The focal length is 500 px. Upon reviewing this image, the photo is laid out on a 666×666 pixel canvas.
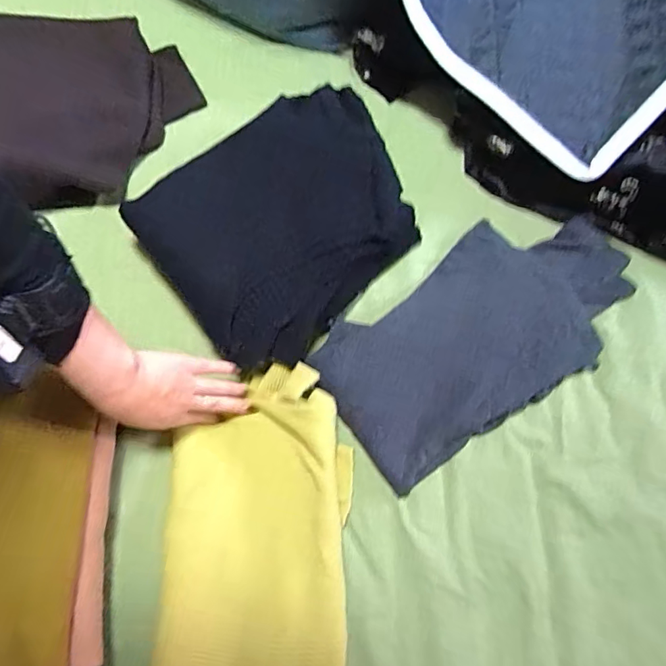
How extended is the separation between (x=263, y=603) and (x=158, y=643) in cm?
9.6

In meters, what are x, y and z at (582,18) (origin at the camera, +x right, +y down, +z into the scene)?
(0.293, -0.370, 0.585)

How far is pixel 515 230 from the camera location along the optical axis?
60.3cm

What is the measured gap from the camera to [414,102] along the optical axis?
66.8 centimetres

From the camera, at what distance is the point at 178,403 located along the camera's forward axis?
1.558 feet

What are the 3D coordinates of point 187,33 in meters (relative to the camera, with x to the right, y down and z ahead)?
(-0.212, -0.436, 0.724)

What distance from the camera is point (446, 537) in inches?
19.76

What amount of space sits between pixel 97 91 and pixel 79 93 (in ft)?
0.069

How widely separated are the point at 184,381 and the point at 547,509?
1.254 feet

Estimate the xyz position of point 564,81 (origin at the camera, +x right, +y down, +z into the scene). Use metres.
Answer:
(0.262, -0.286, 0.564)

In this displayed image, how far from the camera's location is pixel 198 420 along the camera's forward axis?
525 mm

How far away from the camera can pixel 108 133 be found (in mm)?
619

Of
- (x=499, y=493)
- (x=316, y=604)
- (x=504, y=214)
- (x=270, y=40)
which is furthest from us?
(x=270, y=40)

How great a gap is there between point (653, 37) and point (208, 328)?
59.6 centimetres

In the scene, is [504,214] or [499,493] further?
[504,214]

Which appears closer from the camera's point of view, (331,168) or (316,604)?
(316,604)

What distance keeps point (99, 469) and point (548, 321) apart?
47.4 cm

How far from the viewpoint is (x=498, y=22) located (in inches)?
22.97

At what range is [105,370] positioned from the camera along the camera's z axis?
0.408 meters

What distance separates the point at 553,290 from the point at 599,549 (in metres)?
0.265

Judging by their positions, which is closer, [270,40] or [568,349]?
[568,349]

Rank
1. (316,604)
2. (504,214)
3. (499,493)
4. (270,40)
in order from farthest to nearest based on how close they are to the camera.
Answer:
(270,40), (504,214), (499,493), (316,604)

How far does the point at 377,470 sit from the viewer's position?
0.522 m
